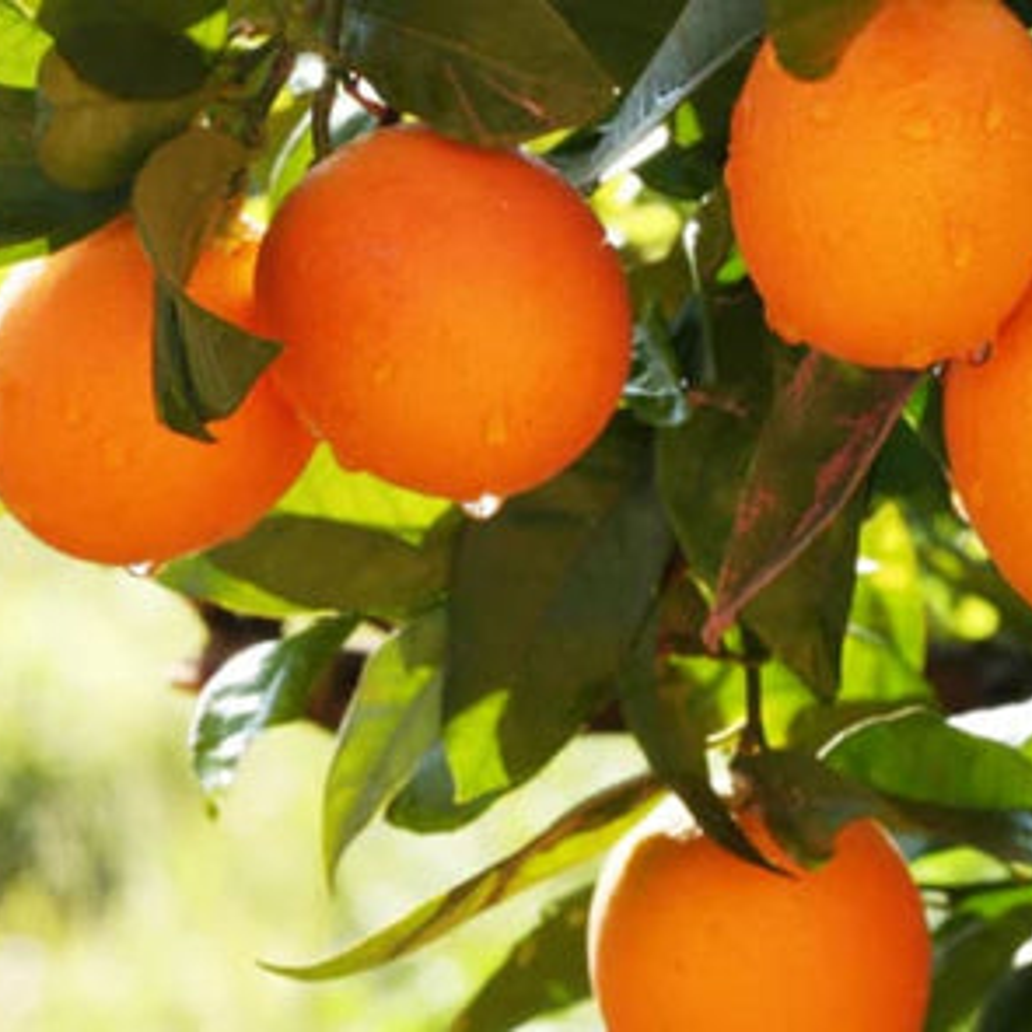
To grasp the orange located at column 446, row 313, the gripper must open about 7.2 centimetres.
